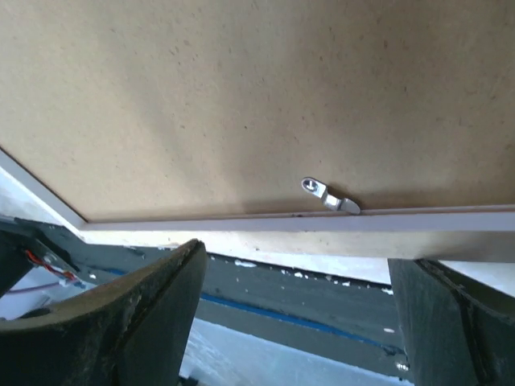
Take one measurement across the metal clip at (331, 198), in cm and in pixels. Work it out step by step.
True span ≈ 2.4 cm
Endpoints: (302, 181), (356, 214)
Span in pixels = √((356 − 302)² + (214 − 181)²) = 63 px
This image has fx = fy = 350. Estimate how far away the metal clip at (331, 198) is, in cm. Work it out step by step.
Depth = focal length × true span / span in pixels = 350 × 2.4 / 63 = 13.3 cm
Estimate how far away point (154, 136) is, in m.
0.149
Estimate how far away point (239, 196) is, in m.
0.157
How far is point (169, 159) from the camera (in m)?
0.158
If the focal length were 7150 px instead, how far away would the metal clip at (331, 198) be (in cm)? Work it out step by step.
Depth = focal length × true span / span in pixels = 7150 × 2.4 / 63 = 272.4 cm
